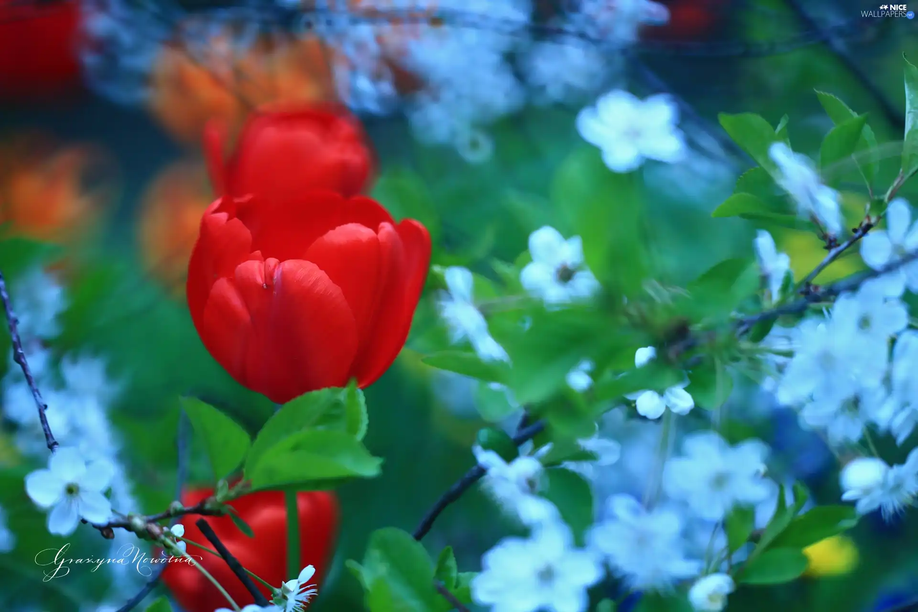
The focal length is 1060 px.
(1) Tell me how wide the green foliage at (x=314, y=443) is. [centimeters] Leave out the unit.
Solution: 2.1
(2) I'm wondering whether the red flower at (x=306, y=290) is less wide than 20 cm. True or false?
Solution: True
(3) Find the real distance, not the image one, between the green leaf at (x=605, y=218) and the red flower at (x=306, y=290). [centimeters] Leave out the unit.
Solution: 8.3
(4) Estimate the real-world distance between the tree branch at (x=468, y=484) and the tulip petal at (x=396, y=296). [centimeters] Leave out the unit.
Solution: 5.5
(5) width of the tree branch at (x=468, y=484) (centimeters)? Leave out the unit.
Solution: 0.3
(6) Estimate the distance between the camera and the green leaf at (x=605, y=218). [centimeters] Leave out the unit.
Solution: 21.5
